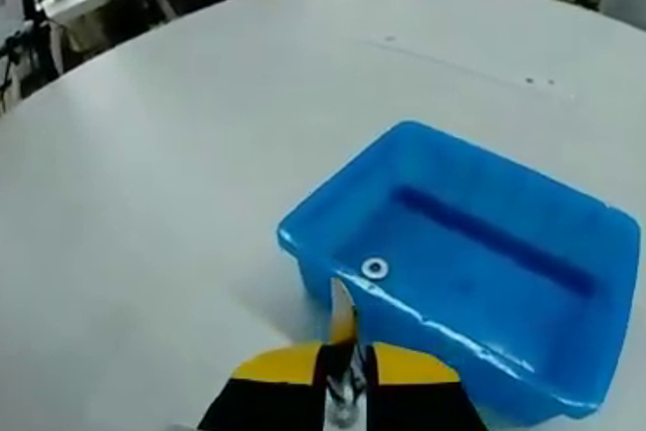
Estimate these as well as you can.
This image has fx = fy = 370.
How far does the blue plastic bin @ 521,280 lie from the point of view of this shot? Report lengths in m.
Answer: Around 0.198 metres.
